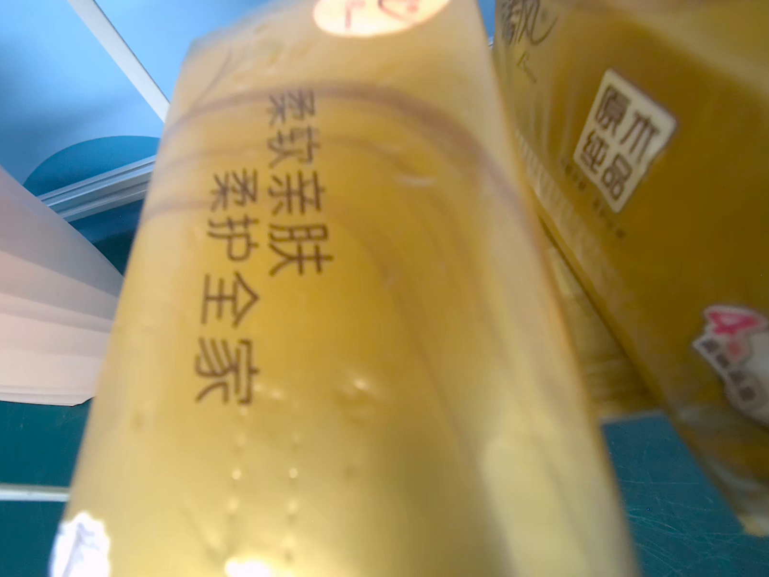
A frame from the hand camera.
Operator: Please estimate the fingertips' distance from the thin white stick at [156, 94]. (in cm) A rough figure will do. Format: JSON
Robot: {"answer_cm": 22}
